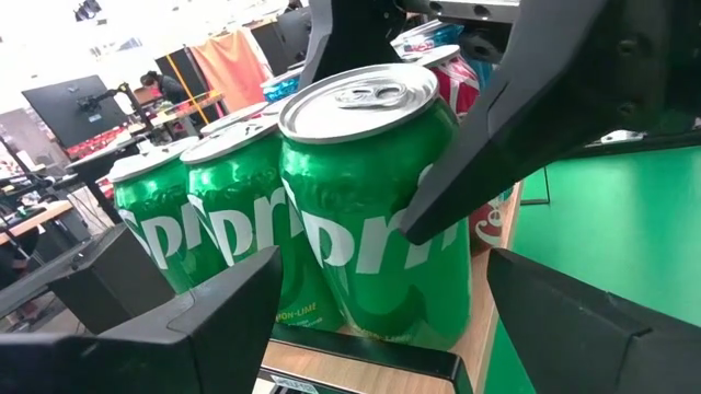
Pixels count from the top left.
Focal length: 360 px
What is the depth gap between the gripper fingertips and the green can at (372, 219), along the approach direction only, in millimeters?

approximately 13 mm

